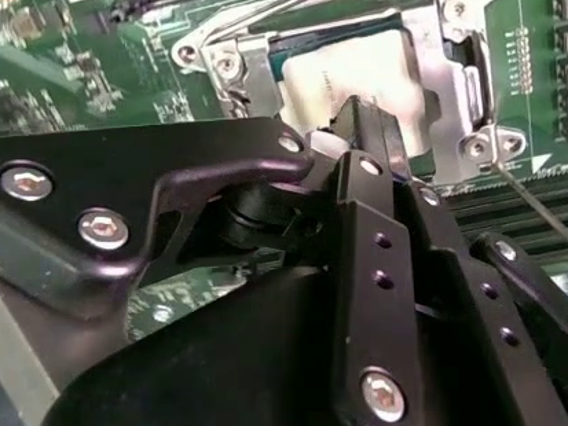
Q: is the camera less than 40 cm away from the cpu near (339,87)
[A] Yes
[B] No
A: A
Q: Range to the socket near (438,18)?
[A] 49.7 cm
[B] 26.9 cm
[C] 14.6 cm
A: C
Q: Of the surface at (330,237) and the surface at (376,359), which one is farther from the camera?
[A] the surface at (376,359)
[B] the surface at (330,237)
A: B
